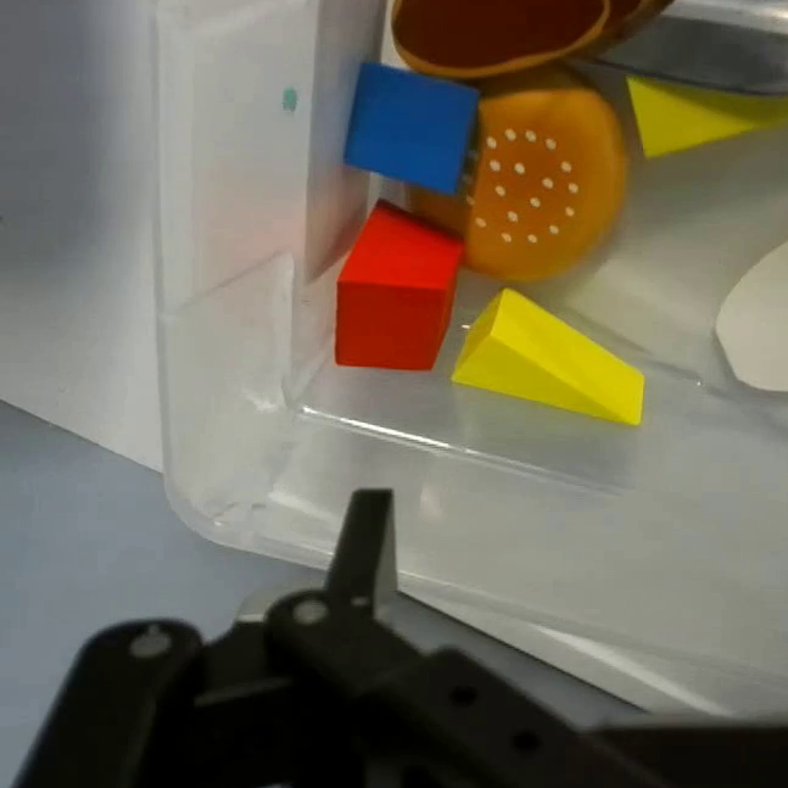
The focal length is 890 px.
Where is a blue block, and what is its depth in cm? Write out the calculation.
Location: (414, 128)
Edge pixels: (351, 113), (470, 144)
Size in the image = √((470 − 351)² + (144 − 113)²) = 123 px
Actual size ≈ 3.7 cm
Distance = focal length × actual size ÷ size in the image = 890 × 3.7 ÷ 123 = 26.8 cm
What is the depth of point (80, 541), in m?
0.405
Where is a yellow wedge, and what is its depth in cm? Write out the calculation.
Location: (546, 361)
Edge pixels: (544, 406), (565, 322)
Size in the image = √((565 − 544)² + (406 − 322)²) = 87 px
Actual size ≈ 3.1 cm
Distance = focal length × actual size ÷ size in the image = 890 × 3.1 ÷ 87 = 31.7 cm
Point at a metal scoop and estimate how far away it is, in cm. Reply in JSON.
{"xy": [749, 28], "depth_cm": 24.8}
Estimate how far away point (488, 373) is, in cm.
30.1
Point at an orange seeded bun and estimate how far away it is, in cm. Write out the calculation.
Location: (546, 193)
Edge pixels: (470, 268), (594, 89)
Size in the image = √((594 − 470)² + (268 − 89)²) = 218 px
Actual size ≈ 6.7 cm
Distance = focal length × actual size ÷ size in the image = 890 × 6.7 ÷ 218 = 27.4 cm
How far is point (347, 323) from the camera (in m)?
0.281
